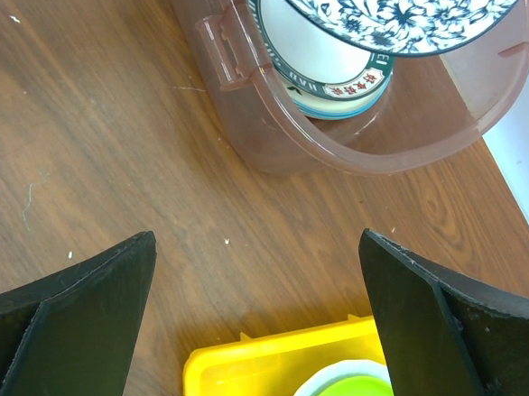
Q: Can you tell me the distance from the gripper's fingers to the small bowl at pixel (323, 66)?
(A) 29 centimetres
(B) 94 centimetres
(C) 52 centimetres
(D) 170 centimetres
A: A
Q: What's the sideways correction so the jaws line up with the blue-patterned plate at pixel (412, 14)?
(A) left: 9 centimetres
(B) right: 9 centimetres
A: B
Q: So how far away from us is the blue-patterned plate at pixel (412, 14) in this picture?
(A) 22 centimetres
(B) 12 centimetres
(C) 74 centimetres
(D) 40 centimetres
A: A
